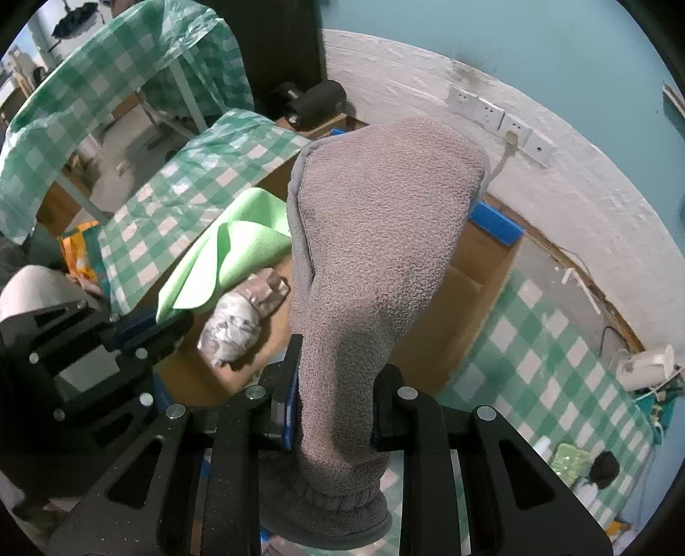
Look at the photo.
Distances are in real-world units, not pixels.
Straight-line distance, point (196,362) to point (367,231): 274 mm.
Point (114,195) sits 989 mm from the camera.
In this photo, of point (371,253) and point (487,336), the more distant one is point (487,336).
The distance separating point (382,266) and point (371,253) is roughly 6 mm.
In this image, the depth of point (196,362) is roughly 271 mm.
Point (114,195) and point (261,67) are 1019 mm apart.
